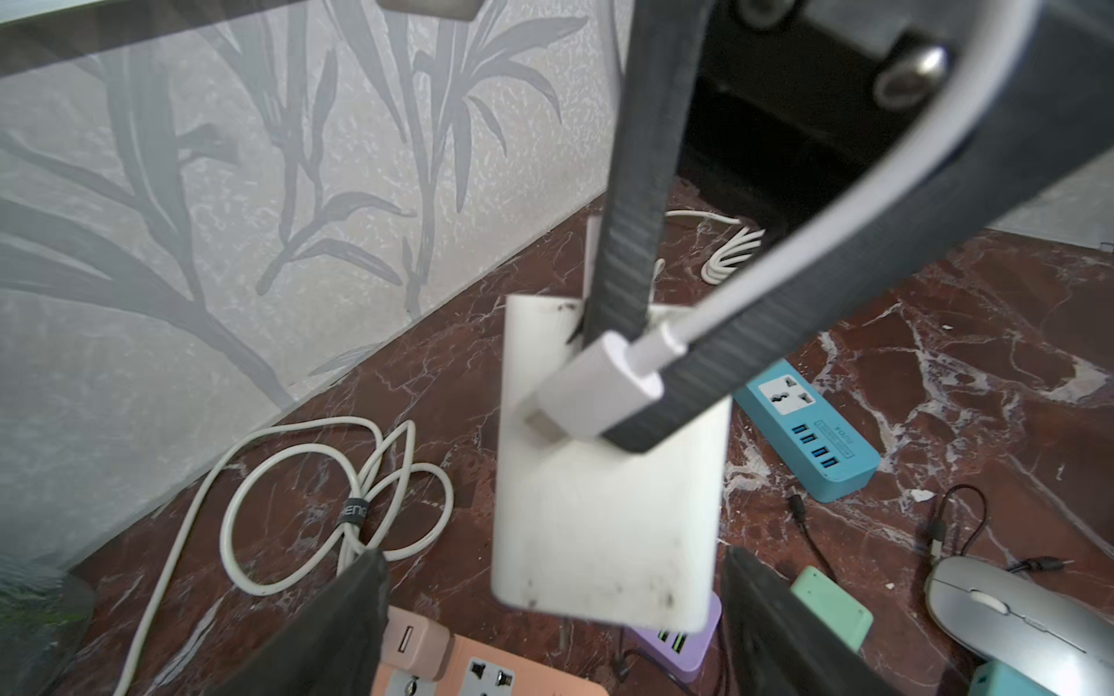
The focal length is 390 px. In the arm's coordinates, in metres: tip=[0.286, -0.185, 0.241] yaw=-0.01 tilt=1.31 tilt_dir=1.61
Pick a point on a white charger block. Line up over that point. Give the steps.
White charger block: pixel (603, 513)
Spot straight below the gripper: (554, 567)
Offset right in the picture ≈ 0.015 m
Offset up in the picture ≈ -0.002 m
Picture right, in the arm's axes = (cos(yaw), sin(yaw)) = (cos(-0.01), sin(-0.01)) = (1.000, -0.010)
Picture up, in the arm's axes = (-sin(yaw), cos(yaw)) = (0.010, 1.000)
Move = offset right × picture right + offset up × picture up = 0.015 × (1.000, -0.010) + (-0.002) × (0.010, 1.000) = (0.015, -0.002) m
Goal = tip + move = (0.286, -0.185) + (0.015, -0.002) = (0.301, -0.187) m
Length of the move = √(0.015² + (-0.002)²) = 0.015 m
Already lined up (within 0.02 m)? 0.015 < 0.02, so yes
